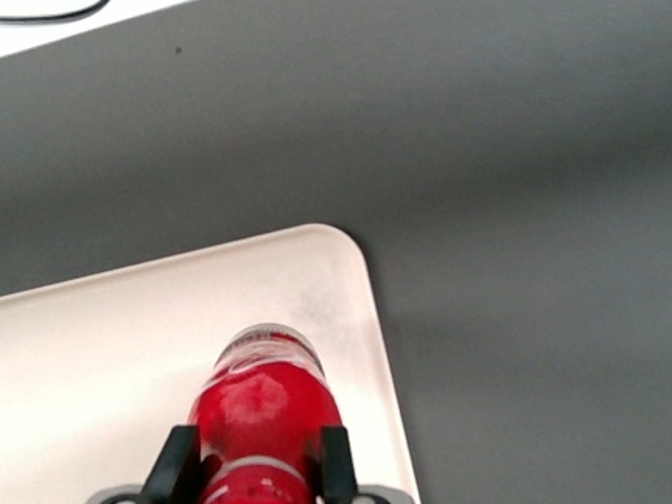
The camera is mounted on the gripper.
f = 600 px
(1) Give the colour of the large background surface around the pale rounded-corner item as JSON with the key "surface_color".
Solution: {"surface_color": "grey"}
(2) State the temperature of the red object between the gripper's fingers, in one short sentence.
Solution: I can't tell its temperature from a photo.
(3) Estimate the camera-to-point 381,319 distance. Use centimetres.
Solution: 41.1 cm.
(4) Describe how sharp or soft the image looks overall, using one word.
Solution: Soft
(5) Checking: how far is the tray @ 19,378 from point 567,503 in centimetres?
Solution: 38.2 cm.
